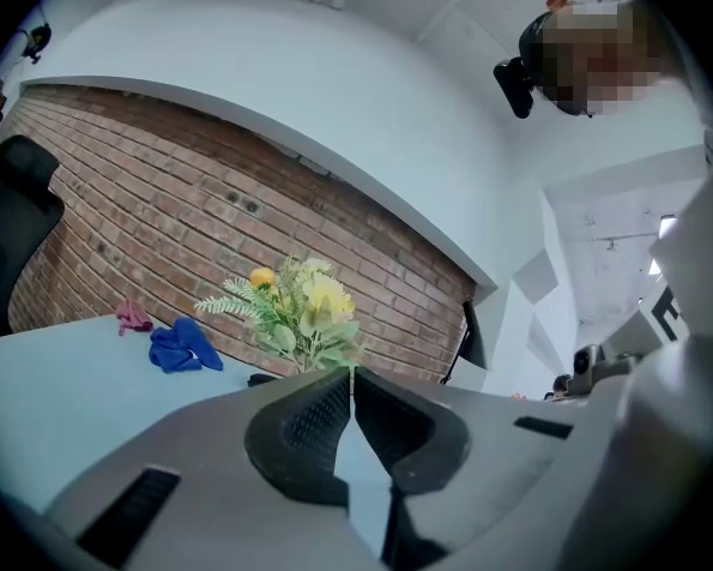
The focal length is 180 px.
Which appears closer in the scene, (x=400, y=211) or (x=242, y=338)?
(x=242, y=338)

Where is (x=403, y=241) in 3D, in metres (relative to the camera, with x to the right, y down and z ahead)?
(0.187, -0.174, 0.698)

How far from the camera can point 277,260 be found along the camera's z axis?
515 mm

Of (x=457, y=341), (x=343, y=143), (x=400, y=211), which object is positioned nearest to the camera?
(x=343, y=143)

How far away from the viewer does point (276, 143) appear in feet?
1.602

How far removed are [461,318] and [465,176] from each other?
0.688 meters

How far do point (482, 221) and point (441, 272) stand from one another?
32.1cm

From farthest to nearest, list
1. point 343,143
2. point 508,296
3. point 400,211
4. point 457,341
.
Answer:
point 457,341 → point 508,296 → point 400,211 → point 343,143

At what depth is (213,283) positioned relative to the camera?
0.439 m

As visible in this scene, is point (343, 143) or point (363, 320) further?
point (363, 320)

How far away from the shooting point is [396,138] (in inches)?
21.06

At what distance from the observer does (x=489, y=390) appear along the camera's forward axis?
657mm

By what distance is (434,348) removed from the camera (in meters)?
0.767

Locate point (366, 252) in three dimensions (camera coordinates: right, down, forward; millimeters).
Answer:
(34, -117, 633)

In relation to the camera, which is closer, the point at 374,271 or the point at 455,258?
the point at 374,271

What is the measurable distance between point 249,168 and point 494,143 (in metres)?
1.563

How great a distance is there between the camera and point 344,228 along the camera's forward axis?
1.971 feet

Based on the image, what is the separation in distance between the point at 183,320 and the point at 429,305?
2.797 feet

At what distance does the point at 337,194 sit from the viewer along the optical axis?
1.936ft

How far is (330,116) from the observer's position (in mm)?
437

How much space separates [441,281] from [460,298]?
0.556ft

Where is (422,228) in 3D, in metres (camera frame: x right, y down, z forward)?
(0.246, -0.211, 0.635)

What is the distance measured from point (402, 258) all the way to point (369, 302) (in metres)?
0.221
